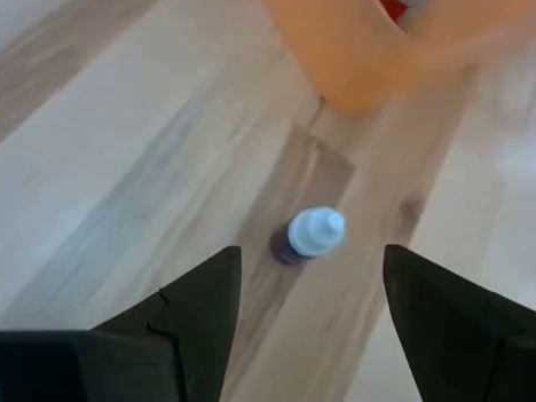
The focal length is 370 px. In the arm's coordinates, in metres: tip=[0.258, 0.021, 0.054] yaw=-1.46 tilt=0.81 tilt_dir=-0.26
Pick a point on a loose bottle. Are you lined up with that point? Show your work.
Loose bottle: pixel (306, 235)
Where the gripper would land if lowered straight down: (258, 293)
Error right in the picture ~ 0.007 m
Error up in the picture ~ 0.015 m
Picture right, in the arm's axes = (cos(yaw), sin(yaw)) = (cos(-1.46), sin(-1.46)) = (0.111, -0.994)
Picture up, in the arm's axes = (-sin(yaw), cos(yaw)) = (0.994, 0.111)
Move = error right * picture right + error up * picture up = 0.007 * (0.111, -0.994) + 0.015 * (0.994, 0.111) = (0.016, -0.005) m
Target = tip + move = (0.258, 0.021) + (0.016, -0.005) = (0.274, 0.016) m
Length of the move = sqrt(0.016**2 + (-0.005)**2) = 0.017 m
Lined up (within 0.02 m)? 0.017 < 0.02, so yes
